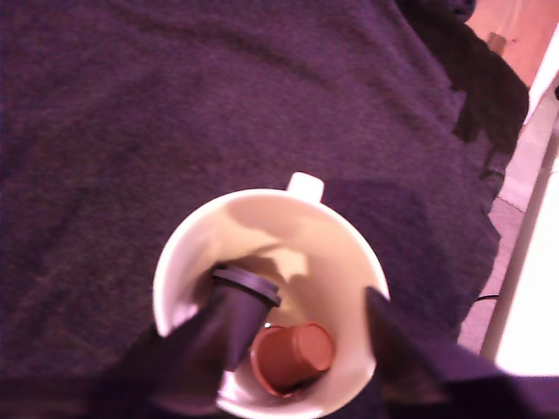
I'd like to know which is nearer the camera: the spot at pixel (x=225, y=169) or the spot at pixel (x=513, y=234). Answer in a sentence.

Of the two, the spot at pixel (x=225, y=169) and the spot at pixel (x=513, y=234), the one nearest the camera is the spot at pixel (x=225, y=169).

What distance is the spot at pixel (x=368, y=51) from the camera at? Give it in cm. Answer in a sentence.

The estimated depth of the spot at pixel (x=368, y=51) from the camera is 31.6 cm.

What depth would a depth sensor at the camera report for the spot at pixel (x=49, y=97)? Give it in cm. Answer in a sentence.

The z-distance from the camera to the spot at pixel (x=49, y=97) is 24.1 cm.

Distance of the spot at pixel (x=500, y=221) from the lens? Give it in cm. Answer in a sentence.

From the look of it, the spot at pixel (x=500, y=221) is 29.5 cm from the camera.

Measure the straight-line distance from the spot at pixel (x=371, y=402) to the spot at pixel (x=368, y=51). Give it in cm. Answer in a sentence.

The segment joining the spot at pixel (x=371, y=402) and the spot at pixel (x=368, y=51) has a length of 25.5 cm.

